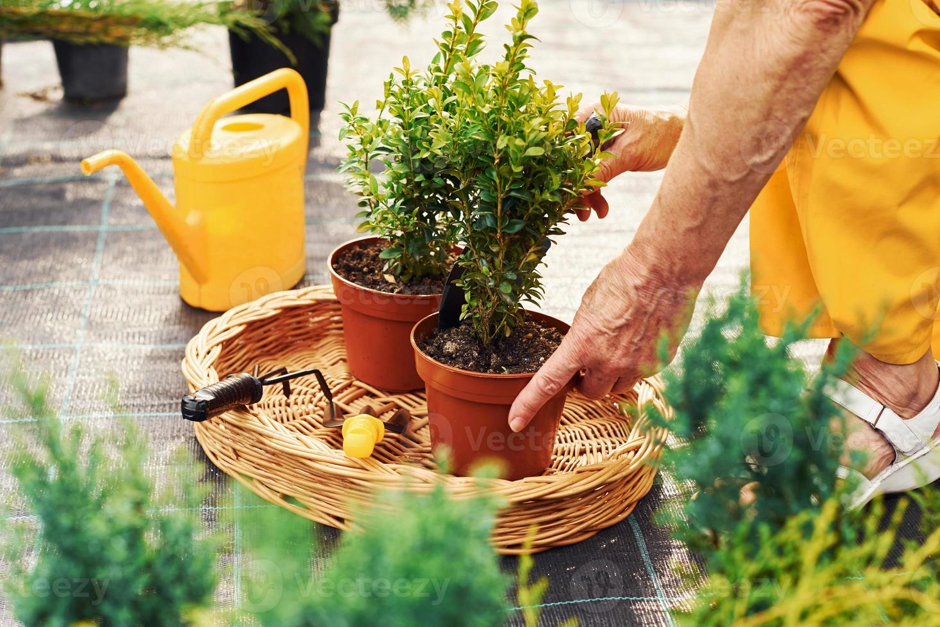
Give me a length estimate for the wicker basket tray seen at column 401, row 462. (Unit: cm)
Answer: Probably 46.1 centimetres.
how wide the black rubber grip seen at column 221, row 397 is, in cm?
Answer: Approximately 2.8 centimetres.
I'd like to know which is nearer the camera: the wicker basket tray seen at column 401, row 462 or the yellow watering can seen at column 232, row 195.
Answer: The wicker basket tray, by the look of it.
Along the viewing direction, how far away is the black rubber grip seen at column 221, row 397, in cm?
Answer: About 125.2 centimetres from the camera.
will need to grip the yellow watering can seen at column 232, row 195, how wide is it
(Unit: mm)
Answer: About 293 millimetres across.
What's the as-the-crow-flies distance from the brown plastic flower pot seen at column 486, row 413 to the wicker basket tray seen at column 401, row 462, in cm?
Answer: That's roughly 13.9 centimetres.
